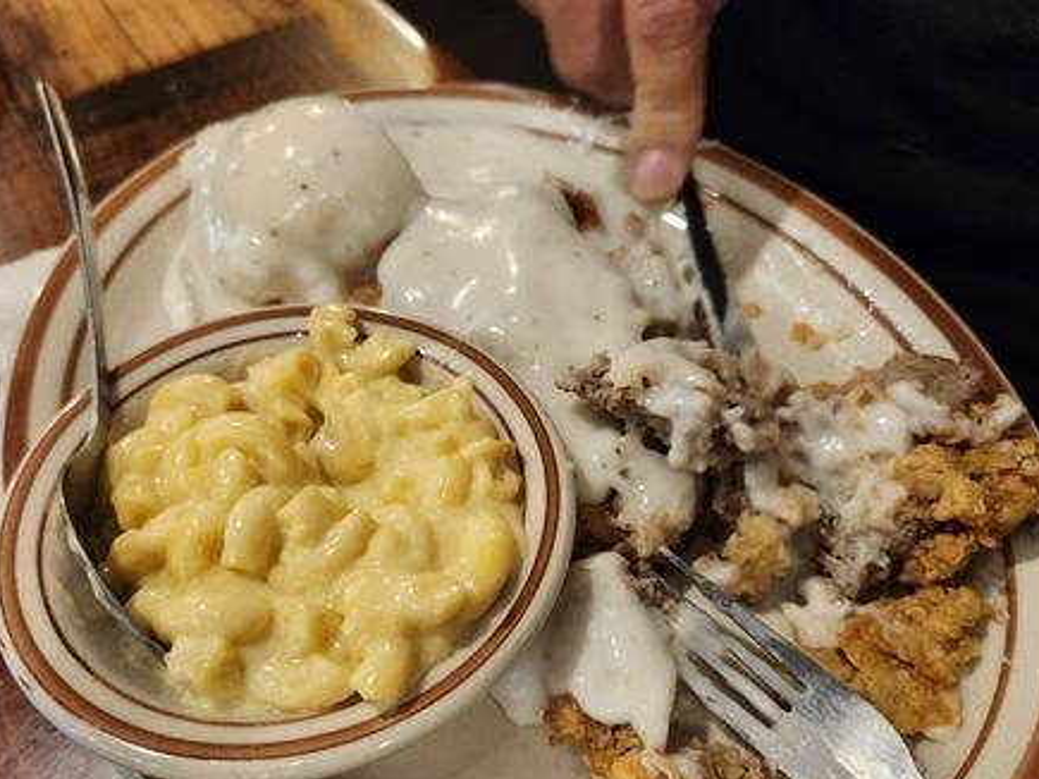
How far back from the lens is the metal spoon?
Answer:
Somewhere near 0.358 metres.
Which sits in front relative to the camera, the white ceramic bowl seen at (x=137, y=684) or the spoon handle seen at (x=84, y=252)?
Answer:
the white ceramic bowl
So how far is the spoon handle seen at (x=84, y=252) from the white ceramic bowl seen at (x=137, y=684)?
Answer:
Around 0.127 metres.
